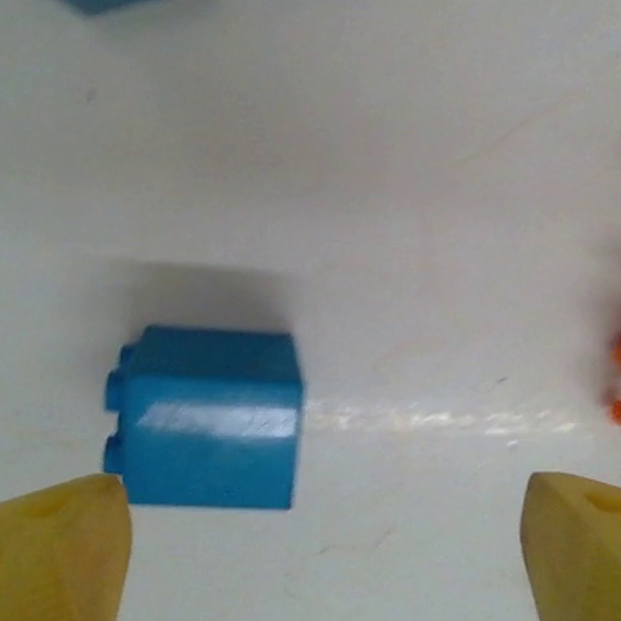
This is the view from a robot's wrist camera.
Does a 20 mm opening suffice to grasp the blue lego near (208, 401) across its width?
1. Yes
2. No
2
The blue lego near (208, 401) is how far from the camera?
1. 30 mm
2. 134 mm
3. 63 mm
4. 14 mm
2
